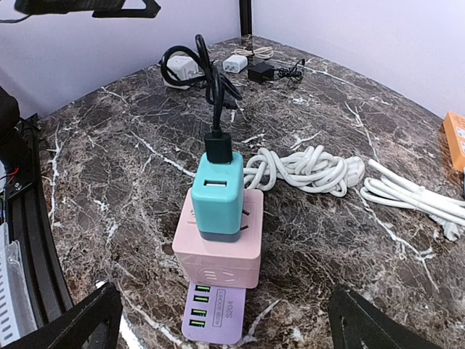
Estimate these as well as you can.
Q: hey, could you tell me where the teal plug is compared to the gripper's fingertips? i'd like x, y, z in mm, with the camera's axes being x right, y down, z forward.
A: (-4, -48, 43)
